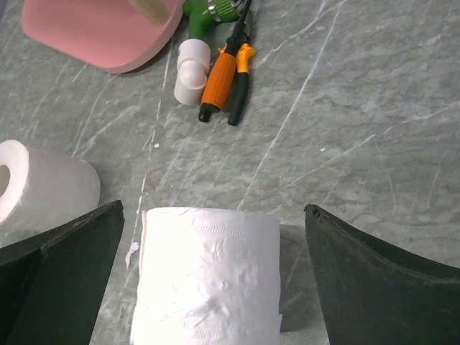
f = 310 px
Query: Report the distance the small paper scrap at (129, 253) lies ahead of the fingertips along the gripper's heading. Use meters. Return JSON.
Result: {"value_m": 0.082}
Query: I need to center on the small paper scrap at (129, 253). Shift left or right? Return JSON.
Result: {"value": "left"}
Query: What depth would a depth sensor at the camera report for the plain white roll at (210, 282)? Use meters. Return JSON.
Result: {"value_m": 0.205}
